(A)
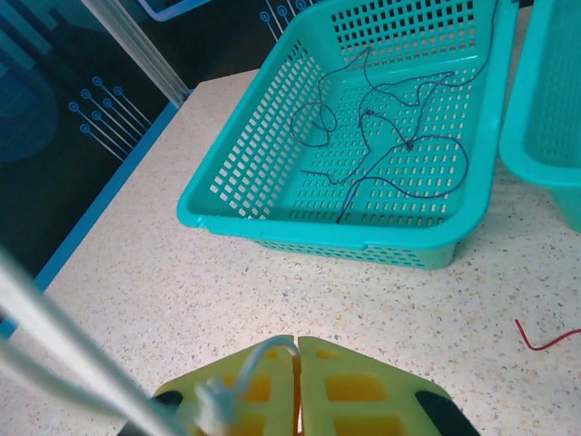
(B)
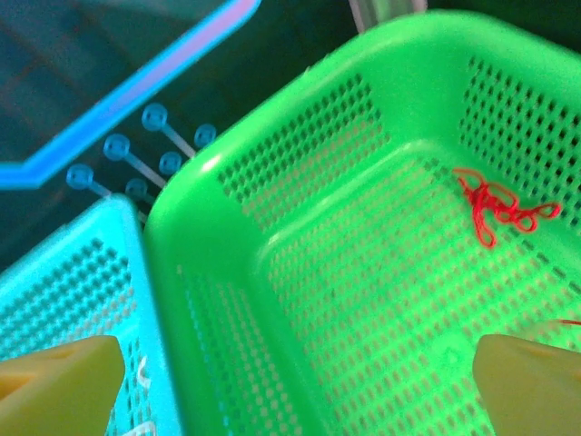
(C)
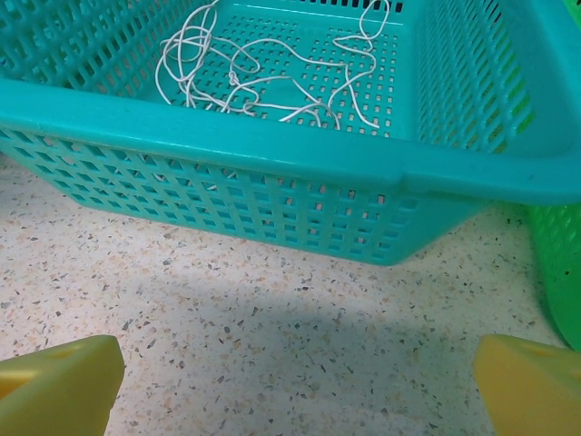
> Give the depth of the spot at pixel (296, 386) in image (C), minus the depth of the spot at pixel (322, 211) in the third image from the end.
-23.2 centimeters
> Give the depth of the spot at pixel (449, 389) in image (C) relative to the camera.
approx. 15.3 centimeters
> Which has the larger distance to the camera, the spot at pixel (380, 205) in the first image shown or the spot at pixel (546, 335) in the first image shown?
the spot at pixel (380, 205) in the first image shown
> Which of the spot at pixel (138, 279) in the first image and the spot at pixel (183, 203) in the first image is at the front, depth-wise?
the spot at pixel (183, 203) in the first image
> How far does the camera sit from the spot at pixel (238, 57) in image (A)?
approx. 68.8 centimeters
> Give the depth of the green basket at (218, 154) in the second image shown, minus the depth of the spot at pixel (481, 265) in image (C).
6.4 centimeters
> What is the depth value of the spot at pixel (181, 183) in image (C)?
approx. 13.9 centimeters
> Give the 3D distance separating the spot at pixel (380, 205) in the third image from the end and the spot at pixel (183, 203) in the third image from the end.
approx. 19.1 centimeters
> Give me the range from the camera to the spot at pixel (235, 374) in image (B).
approx. 21.4 centimeters
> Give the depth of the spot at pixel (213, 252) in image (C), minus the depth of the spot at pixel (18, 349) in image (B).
-11.5 centimeters
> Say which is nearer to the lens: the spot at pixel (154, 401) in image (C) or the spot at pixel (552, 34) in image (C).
the spot at pixel (552, 34) in image (C)
